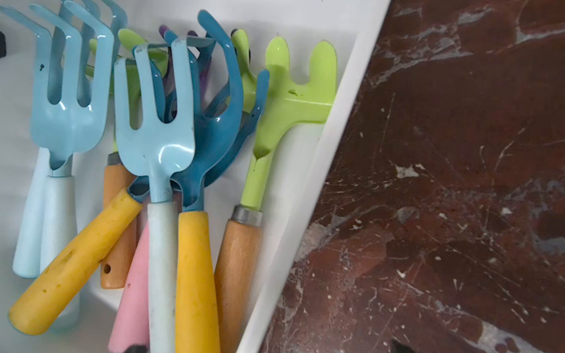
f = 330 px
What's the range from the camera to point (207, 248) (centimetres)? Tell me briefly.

Depth: 16.9 cm.

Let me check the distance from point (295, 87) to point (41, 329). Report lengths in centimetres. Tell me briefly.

Roughly 20.7 cm in a straight line.

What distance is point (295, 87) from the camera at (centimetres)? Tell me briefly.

Looks like 20.1 cm.

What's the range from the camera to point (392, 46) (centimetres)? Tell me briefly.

Around 20.6 cm.

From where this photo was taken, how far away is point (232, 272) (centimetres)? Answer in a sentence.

It's roughly 18.5 cm from the lens.

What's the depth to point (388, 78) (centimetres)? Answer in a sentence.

It's about 20.5 cm away.

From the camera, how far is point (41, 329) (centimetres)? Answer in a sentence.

The camera is 19.1 cm from point (41, 329).

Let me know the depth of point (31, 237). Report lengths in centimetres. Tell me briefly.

Looks like 21.9 cm.

